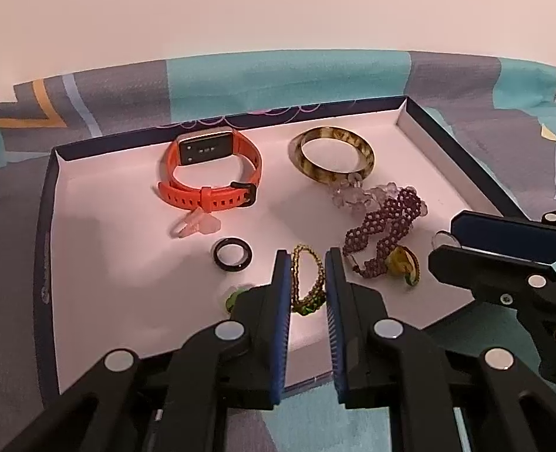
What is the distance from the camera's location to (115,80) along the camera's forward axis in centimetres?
26.3

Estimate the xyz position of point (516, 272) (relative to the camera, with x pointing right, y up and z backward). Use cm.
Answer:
(8.9, -2.1, -11.6)

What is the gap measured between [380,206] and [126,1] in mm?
253

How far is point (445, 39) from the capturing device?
0.351m

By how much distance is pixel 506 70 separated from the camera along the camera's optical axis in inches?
15.61

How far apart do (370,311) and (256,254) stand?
12.8 cm

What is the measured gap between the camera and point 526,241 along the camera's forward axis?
0.435 feet

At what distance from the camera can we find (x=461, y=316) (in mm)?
190

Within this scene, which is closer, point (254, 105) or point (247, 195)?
point (247, 195)

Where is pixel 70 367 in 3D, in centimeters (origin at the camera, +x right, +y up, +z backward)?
(-10.2, -7.4, -14.8)

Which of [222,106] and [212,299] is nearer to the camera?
[212,299]

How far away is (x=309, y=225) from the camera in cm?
23.1

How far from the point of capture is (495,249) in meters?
0.145

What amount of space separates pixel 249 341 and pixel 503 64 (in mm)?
506

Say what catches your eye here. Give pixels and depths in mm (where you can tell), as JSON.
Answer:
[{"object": "black ring", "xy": [216, 255]}, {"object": "green-gold beaded chain", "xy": [306, 307]}, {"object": "white-lined tray", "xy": [48, 236], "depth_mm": 180}, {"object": "purple beaded bracelet", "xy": [380, 227]}, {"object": "green ring", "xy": [233, 297]}, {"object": "orange watch", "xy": [209, 195], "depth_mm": 217}]

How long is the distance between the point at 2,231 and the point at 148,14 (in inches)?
8.03

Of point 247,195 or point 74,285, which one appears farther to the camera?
point 247,195

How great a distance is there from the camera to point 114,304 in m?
0.182
